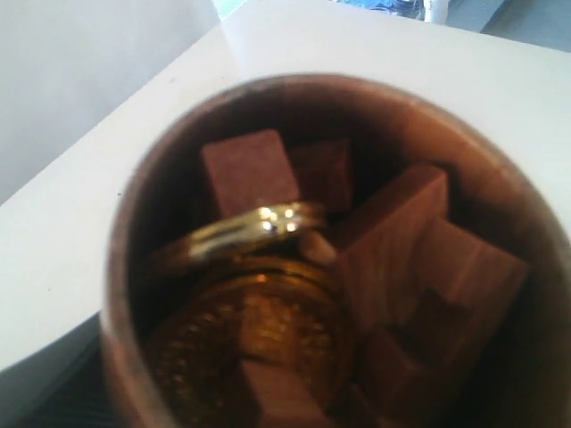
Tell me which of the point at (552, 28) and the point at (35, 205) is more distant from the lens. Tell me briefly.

The point at (552, 28) lies farther out.

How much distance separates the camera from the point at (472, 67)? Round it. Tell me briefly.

The depth is 18 inches.

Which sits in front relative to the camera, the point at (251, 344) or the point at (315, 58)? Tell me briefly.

The point at (251, 344) is closer to the camera.

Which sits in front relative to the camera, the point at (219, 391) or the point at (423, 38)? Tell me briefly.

The point at (219, 391) is closer.

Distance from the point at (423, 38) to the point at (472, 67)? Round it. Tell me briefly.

Estimated: 3 inches.

